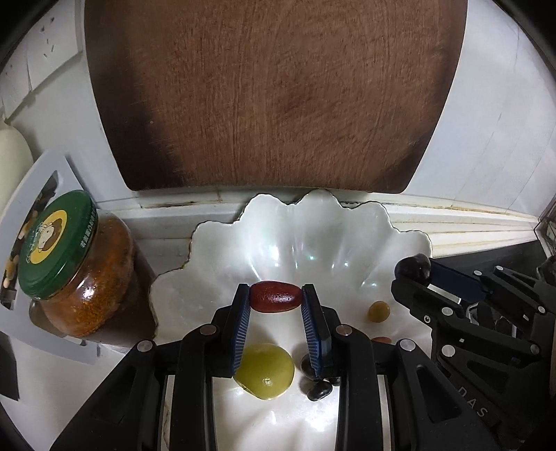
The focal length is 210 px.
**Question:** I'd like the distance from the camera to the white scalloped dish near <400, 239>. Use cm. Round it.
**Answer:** About 20 cm.

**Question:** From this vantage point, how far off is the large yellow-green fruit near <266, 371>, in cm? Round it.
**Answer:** I'd estimate 13 cm.

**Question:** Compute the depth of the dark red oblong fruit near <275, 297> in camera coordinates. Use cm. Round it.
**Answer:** Depth: 11 cm.

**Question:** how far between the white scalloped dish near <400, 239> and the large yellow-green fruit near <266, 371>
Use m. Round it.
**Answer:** About 0.18 m.

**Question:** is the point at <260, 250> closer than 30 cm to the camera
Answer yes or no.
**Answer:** Yes.

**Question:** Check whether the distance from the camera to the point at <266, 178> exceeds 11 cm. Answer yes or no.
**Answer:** Yes.

